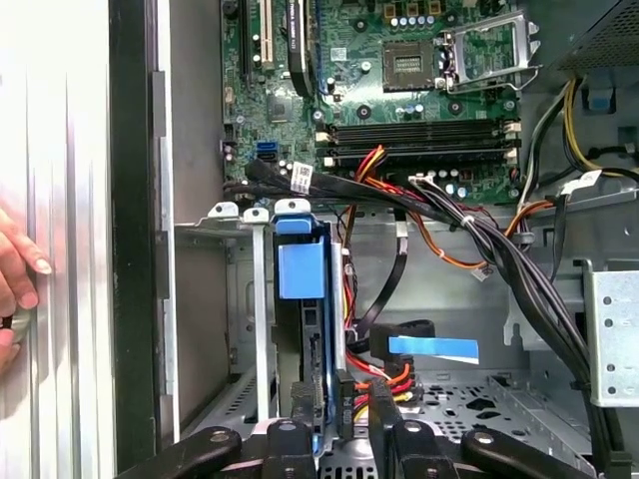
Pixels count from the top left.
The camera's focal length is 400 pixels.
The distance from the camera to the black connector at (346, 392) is 0.157 metres.
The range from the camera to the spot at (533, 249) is 0.287 metres.
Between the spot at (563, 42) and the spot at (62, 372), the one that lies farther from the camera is the spot at (62, 372).
